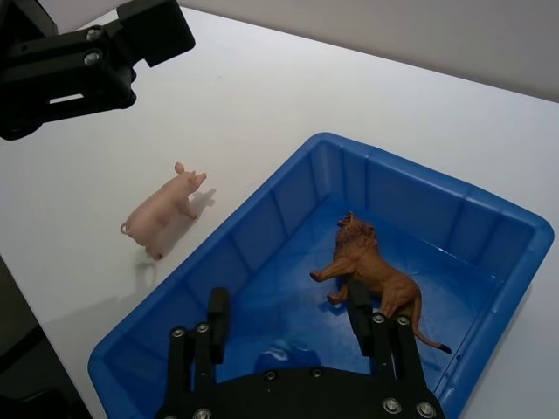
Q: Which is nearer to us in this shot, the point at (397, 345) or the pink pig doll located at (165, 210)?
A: Going with the point at (397, 345).
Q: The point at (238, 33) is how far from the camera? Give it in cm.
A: The camera is 57.6 centimeters from the point at (238, 33).
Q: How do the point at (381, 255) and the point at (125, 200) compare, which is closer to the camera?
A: The point at (381, 255) is closer.
